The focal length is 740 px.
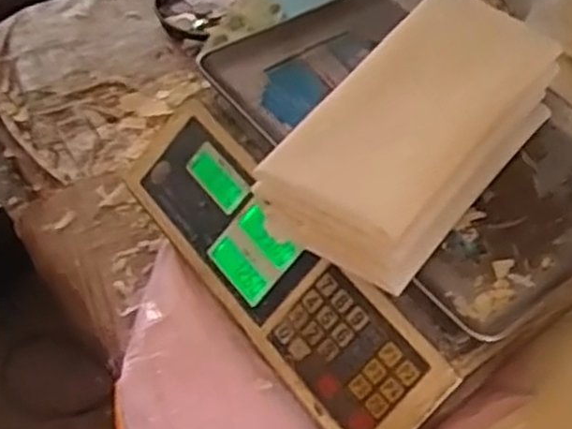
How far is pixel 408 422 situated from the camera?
0.49 metres

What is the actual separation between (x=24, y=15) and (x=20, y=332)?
0.48m

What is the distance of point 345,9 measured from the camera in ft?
2.26

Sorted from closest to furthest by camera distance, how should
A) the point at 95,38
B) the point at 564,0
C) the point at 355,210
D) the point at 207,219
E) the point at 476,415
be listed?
1. the point at 355,210
2. the point at 476,415
3. the point at 207,219
4. the point at 564,0
5. the point at 95,38

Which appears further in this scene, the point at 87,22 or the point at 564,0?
the point at 87,22

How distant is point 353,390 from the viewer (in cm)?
51.5

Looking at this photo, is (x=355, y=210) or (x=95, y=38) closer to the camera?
(x=355, y=210)

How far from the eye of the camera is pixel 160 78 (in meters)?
0.90

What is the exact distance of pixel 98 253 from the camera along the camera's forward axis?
0.72 metres

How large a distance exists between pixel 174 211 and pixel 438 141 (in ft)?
0.76

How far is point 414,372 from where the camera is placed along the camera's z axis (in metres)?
0.50

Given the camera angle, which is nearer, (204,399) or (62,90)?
(204,399)

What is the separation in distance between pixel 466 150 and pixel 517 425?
205 mm

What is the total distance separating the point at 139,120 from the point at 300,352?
40.0 centimetres

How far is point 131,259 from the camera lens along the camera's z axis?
70.2 centimetres

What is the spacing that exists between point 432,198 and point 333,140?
8.2 centimetres

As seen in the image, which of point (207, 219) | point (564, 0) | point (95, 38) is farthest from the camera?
point (95, 38)

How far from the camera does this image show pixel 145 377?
55.9 centimetres

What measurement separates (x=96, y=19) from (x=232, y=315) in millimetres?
547

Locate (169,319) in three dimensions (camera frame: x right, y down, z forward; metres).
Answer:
(-0.091, 0.083, 0.593)

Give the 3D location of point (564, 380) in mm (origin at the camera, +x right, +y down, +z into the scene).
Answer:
(211, 126, 549)

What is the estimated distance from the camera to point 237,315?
0.58 meters

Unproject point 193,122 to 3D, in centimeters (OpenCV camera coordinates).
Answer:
(-7.8, -7.7, 63.8)
